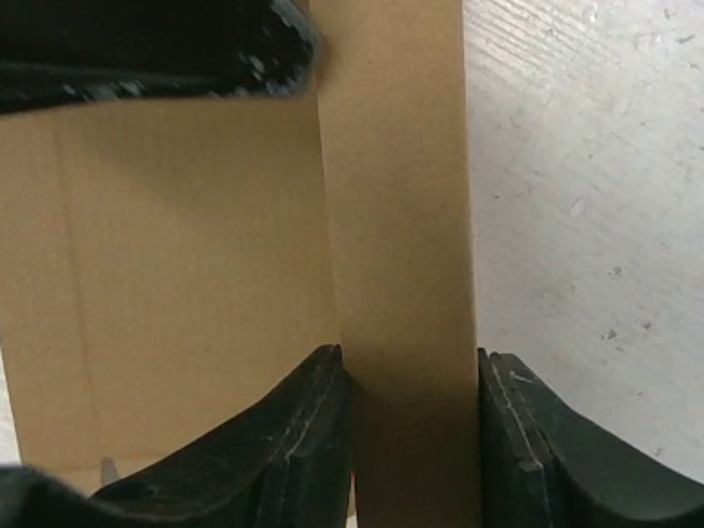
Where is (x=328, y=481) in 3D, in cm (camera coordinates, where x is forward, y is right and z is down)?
(10.6, -0.3, 3.2)

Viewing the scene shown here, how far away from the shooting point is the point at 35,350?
226mm

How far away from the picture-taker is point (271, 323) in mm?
210

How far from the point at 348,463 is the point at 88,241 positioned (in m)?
0.122

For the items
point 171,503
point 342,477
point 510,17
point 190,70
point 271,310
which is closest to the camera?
point 171,503

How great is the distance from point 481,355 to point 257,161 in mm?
96

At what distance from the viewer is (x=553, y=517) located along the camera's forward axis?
0.207ft

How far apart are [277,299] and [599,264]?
9.1 centimetres

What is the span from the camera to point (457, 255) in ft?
0.386

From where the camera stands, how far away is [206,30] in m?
0.097

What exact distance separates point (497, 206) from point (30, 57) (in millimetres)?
129

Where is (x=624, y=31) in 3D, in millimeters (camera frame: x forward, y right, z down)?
(179, 71, -60)

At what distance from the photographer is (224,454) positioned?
0.087m

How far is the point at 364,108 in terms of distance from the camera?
0.376 feet

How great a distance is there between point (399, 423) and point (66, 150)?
135mm

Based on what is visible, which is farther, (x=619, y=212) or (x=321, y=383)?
(x=619, y=212)

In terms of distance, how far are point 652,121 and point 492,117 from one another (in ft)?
0.139

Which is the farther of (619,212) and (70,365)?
(70,365)

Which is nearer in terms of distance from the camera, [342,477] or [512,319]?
[342,477]

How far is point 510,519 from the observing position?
0.093 meters

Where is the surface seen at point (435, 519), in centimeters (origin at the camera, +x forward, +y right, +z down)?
(12.9, 1.5, 4.6)

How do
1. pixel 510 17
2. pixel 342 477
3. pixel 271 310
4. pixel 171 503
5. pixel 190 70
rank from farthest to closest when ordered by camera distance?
pixel 271 310, pixel 510 17, pixel 342 477, pixel 190 70, pixel 171 503

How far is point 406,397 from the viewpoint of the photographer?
0.409 feet
